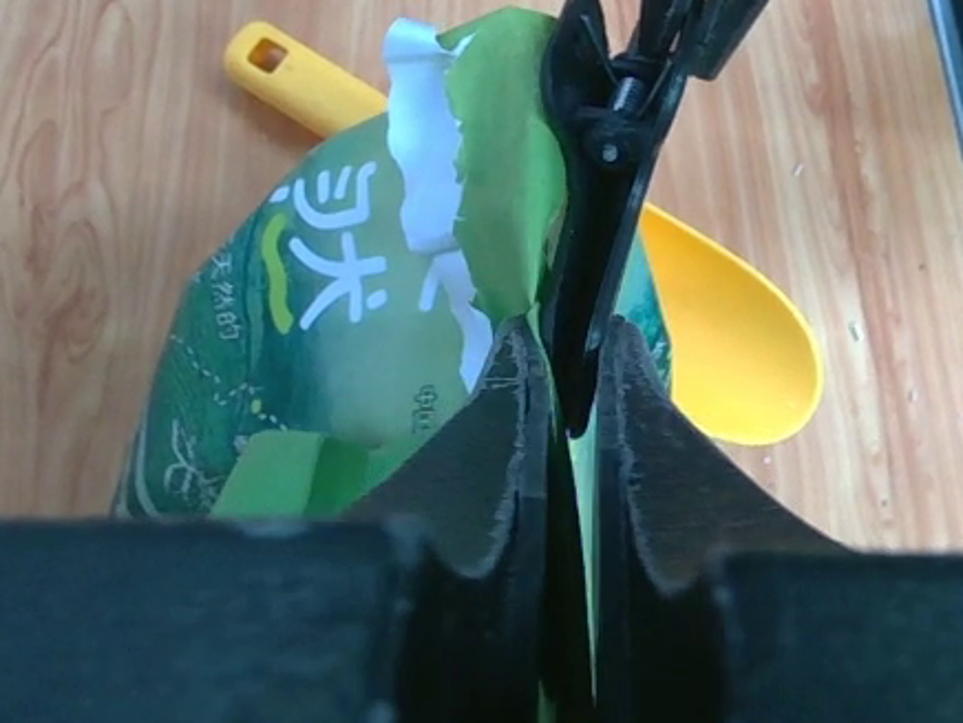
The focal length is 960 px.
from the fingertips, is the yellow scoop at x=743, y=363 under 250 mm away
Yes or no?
Yes.

